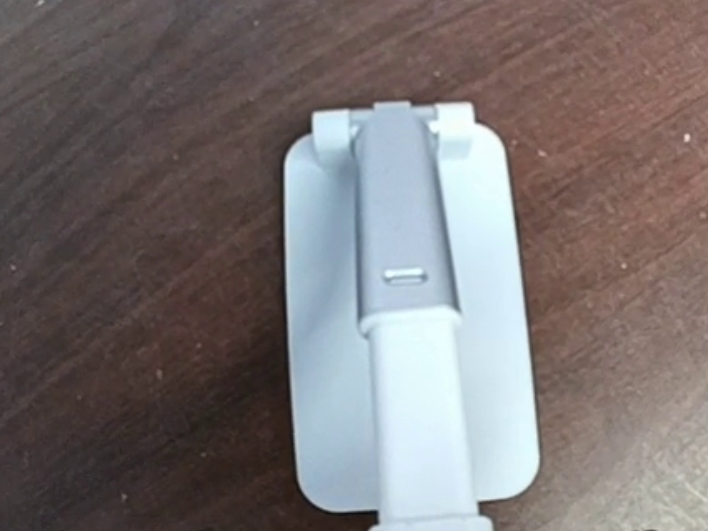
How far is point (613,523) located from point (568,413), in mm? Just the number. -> 37
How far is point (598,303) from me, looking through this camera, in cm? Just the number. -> 15.6
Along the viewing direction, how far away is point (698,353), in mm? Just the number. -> 149
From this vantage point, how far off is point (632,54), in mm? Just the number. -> 176
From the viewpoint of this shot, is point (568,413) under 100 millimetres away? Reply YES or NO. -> NO
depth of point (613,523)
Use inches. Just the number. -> 5.5
